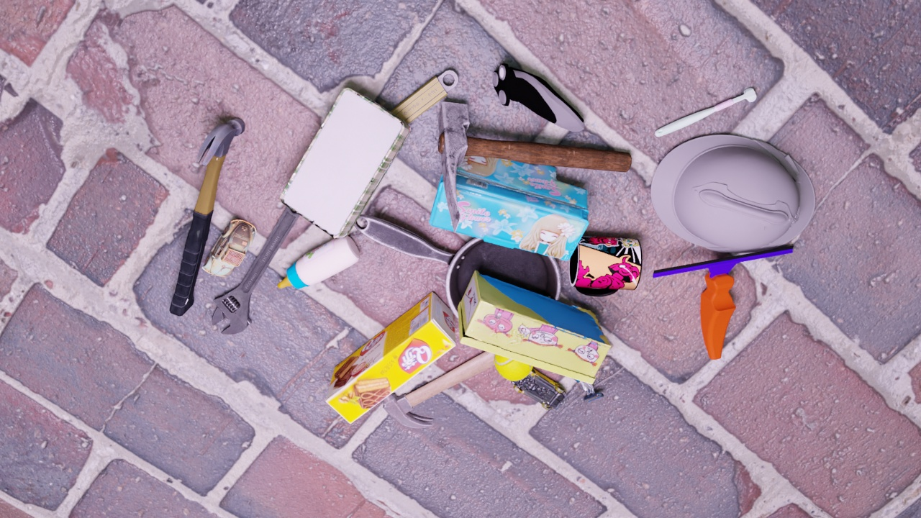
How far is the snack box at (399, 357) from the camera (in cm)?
109.3
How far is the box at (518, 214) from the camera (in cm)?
102.1
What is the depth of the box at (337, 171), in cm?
98.9
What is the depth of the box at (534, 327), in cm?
102.6
